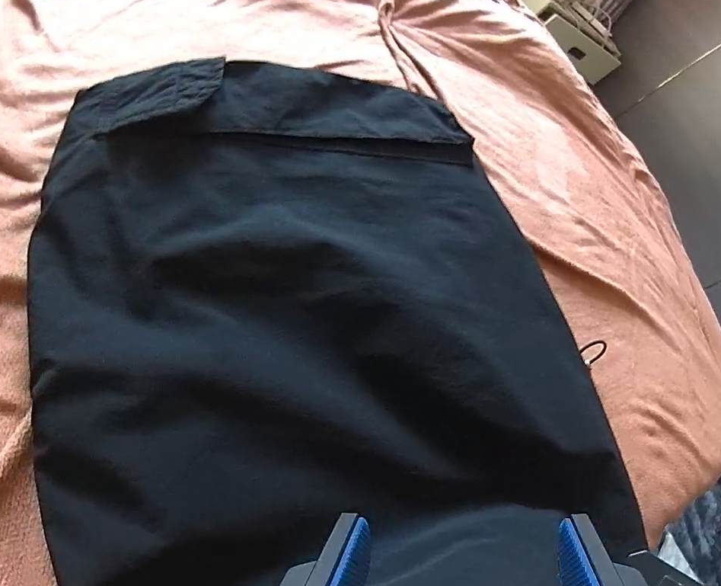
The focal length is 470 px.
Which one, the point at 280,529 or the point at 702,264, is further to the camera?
the point at 702,264

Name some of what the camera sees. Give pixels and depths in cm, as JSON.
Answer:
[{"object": "black pants", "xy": [302, 329], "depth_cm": 16.2}]

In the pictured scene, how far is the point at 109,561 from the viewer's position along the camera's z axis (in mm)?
105

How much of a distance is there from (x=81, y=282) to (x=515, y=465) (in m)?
0.173

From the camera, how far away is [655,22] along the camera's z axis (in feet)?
3.999

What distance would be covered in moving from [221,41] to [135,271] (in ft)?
0.759

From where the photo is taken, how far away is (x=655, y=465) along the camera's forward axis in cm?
29.8

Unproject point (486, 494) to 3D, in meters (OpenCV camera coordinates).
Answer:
(0.044, 0.070, 0.150)

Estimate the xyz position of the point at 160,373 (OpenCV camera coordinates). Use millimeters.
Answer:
(-64, 22, 139)

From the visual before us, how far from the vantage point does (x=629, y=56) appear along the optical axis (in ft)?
4.340

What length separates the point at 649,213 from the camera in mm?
546

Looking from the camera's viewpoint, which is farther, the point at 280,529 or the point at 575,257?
the point at 575,257

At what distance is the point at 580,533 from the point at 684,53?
1.693 metres

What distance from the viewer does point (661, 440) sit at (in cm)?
31.6

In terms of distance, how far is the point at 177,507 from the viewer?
0.120m

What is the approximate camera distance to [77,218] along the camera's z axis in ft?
0.519

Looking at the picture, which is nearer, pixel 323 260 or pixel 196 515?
pixel 196 515

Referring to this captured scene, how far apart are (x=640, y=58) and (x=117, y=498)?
1.783 meters
